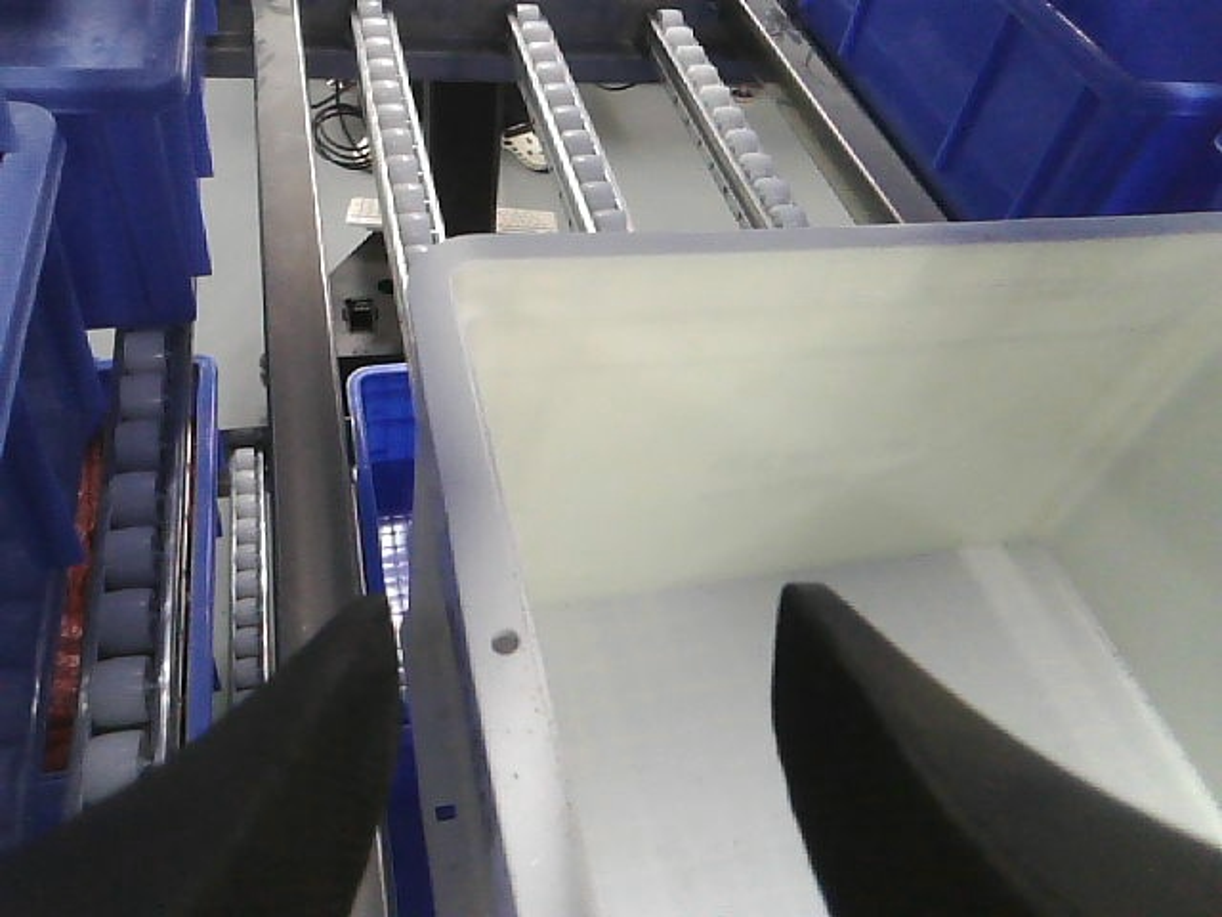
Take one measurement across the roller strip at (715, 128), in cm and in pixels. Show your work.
True span ≈ 4.4 cm
Opposite edges: (695, 141), (741, 113)
Span in the image = sqrt((741 - 695)^2 + (141 - 113)^2) = 54 px
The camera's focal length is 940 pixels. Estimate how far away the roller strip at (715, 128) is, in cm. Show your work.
Distance = focal length * true span / span in the image = 940 * 4.4 / 54 = 76.6 cm
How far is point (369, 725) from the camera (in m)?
0.102
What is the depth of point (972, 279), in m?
0.359
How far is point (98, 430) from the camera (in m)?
0.509
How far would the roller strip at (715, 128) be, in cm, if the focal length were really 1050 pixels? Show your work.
Distance = focal length * true span / span in the image = 1050 * 4.4 / 54 = 85.6 cm
